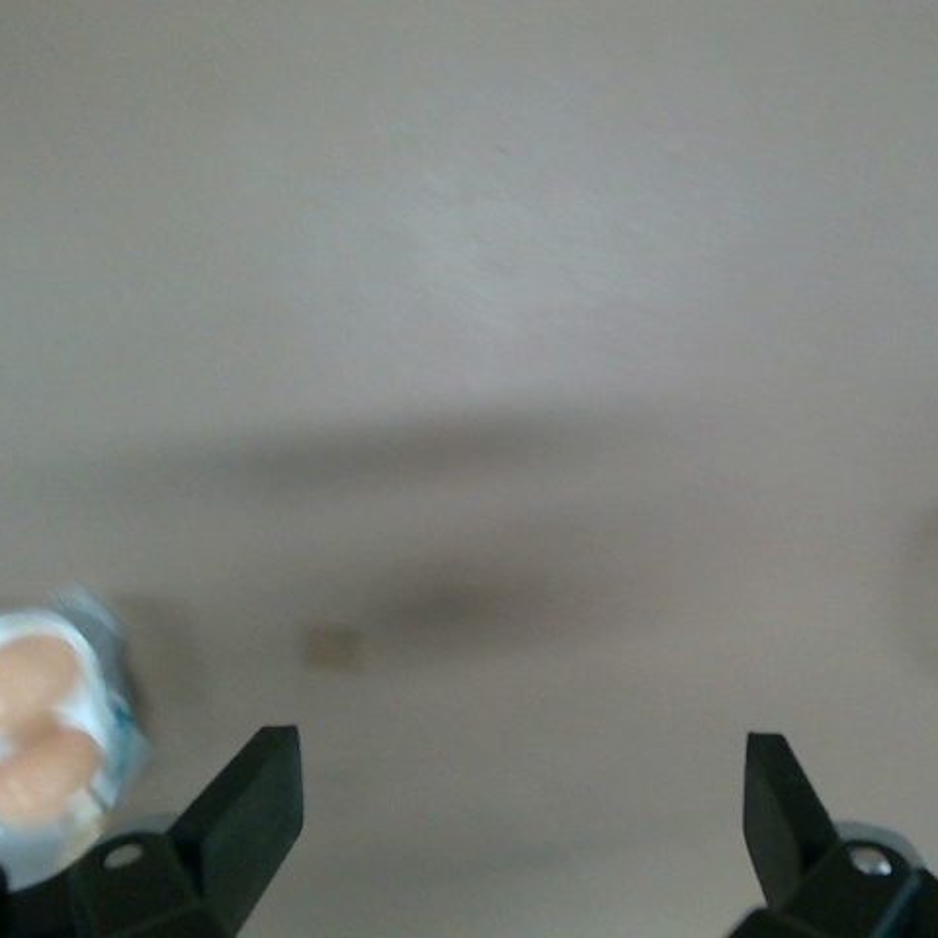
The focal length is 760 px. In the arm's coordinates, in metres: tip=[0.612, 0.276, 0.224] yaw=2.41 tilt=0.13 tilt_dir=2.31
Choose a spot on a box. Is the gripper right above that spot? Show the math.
Box: at (28, 733)
Going straight down, the gripper lands at: (496, 530)
Offset right in the image ≈ -0.215 m
Offset up in the image ≈ -0.079 m
Image right, in the arm's axes = (cos(yaw), sin(yaw)) = (cos(2.41), sin(2.41)) = (-0.744, 0.668)
Image up, in the arm's axes = (-sin(yaw), cos(yaw)) = (-0.668, -0.744)
Move = offset right · image right + offset up · image up = -0.215 · (-0.744, 0.668) + (-0.079) · (-0.668, -0.744) = (0.213, -0.085) m
Target = tip + move = (0.612, 0.276) + (0.213, -0.085) = (0.825, 0.191) m
Distance to move = √(0.213² + (-0.085)²) = 0.229 m
Lined up (within 0.02 m)? 0.229 ≥ 0.02, so no
